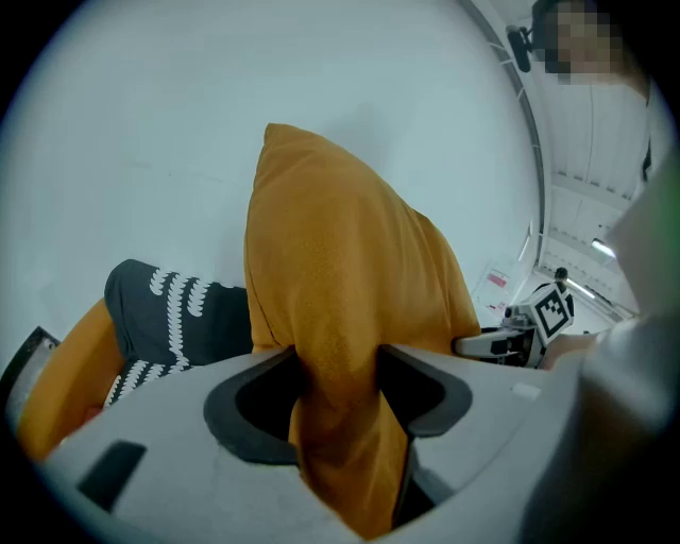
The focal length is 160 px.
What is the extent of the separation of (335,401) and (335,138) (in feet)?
1.791

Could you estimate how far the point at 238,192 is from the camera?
0.351 m

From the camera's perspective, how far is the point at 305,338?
0.079m

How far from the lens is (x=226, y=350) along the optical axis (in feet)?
1.295

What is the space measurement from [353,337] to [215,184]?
475mm

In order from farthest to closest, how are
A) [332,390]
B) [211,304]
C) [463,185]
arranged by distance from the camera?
[463,185], [211,304], [332,390]

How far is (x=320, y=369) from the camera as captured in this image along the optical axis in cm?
7.6

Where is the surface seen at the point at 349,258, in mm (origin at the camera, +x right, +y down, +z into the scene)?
(4, -6, 88)

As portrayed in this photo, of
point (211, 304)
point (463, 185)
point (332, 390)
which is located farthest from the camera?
point (463, 185)

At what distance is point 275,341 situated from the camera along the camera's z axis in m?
0.087

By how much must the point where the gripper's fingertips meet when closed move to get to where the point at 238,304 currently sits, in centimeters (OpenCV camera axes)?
(-31.4, 5.0, 31.8)

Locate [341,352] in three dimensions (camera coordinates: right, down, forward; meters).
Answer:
(0.000, 0.042, 0.076)

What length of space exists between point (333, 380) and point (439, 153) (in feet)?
2.750

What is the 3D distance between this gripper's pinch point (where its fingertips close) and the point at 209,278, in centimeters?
50.1

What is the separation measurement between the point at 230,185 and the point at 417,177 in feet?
2.077

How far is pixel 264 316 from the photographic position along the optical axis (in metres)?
0.091

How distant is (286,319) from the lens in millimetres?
86

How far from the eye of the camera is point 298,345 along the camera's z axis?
0.080 metres

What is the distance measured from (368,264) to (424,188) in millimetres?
670

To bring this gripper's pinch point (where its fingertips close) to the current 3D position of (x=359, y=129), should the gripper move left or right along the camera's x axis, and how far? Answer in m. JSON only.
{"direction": "right", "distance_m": 0.049}

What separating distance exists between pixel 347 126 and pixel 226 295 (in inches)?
24.33

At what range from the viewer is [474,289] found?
1.195 metres

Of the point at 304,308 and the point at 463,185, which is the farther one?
the point at 463,185

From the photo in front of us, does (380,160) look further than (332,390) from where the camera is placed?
Yes

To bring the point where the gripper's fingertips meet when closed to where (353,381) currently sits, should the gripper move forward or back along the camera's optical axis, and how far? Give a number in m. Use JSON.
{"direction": "back", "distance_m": 0.034}

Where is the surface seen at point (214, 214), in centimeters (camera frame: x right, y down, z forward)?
(-33.2, -14.7, 34.4)

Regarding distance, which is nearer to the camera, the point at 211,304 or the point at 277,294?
the point at 277,294
